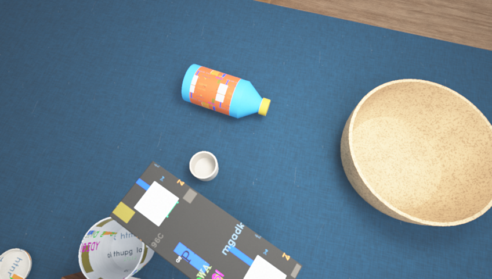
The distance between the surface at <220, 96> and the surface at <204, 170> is 131mm.
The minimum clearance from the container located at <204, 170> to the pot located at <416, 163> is 204mm.
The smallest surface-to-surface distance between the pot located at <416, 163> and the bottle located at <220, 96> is 132mm.
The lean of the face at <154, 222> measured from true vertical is 90°.
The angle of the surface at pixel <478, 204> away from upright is 2°.
